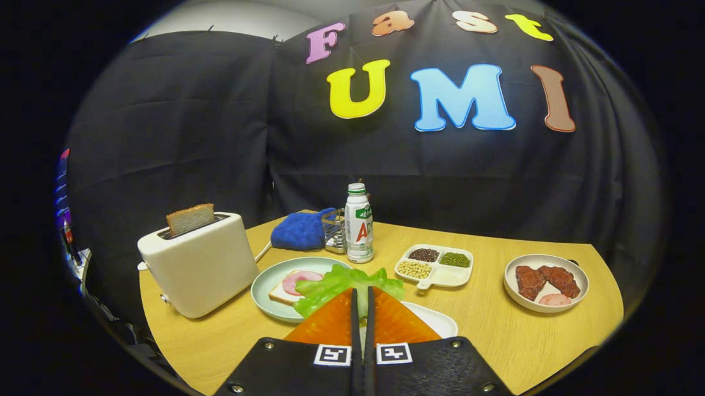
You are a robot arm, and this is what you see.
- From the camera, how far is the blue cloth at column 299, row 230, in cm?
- 57 cm.
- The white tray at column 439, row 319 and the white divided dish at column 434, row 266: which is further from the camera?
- The white divided dish.
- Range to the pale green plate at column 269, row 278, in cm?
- 37 cm.
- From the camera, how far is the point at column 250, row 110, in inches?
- 41 in.
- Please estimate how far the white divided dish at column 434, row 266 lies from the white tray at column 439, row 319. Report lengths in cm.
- 16 cm.
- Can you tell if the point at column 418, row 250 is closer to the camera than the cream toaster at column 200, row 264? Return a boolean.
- False
